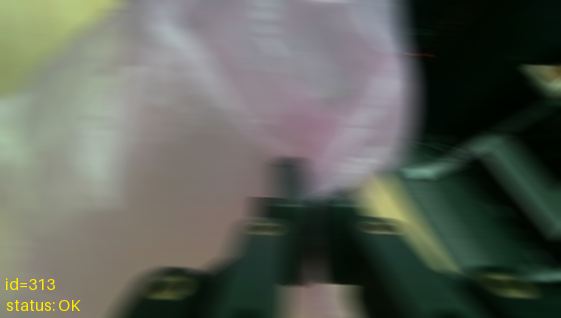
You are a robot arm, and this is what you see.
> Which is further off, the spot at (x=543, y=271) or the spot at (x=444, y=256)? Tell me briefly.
It would be the spot at (x=543, y=271).
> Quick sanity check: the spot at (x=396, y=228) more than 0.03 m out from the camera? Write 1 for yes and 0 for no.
1
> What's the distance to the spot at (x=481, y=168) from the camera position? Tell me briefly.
Close to 1.82 m.
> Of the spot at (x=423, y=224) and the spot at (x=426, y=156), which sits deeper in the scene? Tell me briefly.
The spot at (x=426, y=156) is the more distant one.
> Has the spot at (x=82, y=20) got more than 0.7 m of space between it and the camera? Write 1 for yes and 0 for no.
0
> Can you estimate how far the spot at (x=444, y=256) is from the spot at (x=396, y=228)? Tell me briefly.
It comes to 1.61 m.
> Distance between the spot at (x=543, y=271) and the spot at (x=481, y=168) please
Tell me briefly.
They're about 0.66 m apart.
